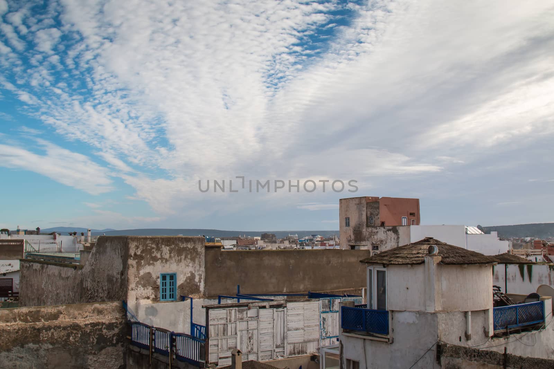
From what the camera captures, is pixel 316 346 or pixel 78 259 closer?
pixel 316 346

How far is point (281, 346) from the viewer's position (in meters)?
18.8

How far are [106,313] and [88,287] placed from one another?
4603mm

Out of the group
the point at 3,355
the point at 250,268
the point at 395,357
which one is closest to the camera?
the point at 395,357

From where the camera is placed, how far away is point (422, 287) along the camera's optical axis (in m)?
12.5

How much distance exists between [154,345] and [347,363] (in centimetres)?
782

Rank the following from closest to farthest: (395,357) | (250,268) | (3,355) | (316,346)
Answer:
(395,357)
(3,355)
(316,346)
(250,268)

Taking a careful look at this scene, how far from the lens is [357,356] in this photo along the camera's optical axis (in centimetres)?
1389

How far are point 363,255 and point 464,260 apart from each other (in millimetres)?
17997

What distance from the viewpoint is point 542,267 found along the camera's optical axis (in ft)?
89.9

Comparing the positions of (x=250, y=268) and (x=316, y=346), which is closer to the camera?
(x=316, y=346)

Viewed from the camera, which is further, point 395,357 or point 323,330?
point 323,330

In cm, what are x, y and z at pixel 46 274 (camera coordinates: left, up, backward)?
(1395, -548, -2645)

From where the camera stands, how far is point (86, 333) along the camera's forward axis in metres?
18.0

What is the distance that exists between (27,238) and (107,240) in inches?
1671

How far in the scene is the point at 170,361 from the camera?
644 inches

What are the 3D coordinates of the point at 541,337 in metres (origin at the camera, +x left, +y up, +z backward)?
(-9.09, -5.26, -15.00)

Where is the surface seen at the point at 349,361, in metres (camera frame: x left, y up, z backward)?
(-2.37, -5.78, -14.19)

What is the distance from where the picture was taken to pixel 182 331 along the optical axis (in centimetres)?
2061

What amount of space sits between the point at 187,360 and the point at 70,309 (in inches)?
223

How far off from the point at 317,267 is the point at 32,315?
15921 millimetres

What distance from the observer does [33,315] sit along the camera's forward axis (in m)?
17.2

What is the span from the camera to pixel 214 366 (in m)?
15.5
